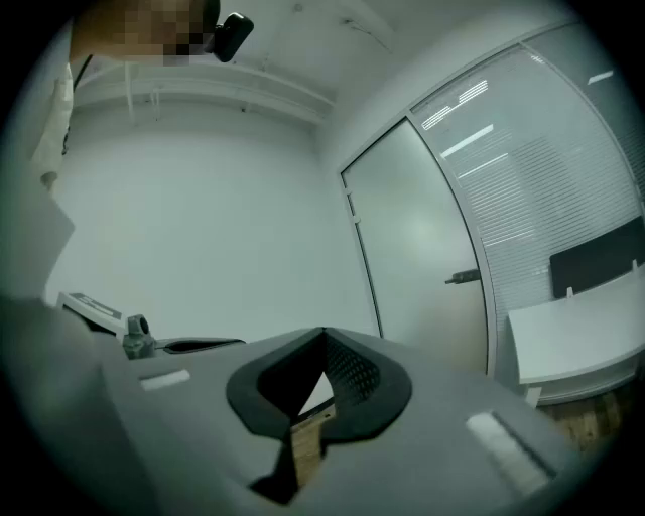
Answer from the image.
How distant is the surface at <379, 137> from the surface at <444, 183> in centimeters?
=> Around 74 cm
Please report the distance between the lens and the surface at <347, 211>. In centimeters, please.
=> Around 151 cm
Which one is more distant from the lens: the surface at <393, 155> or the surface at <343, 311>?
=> The surface at <343, 311>
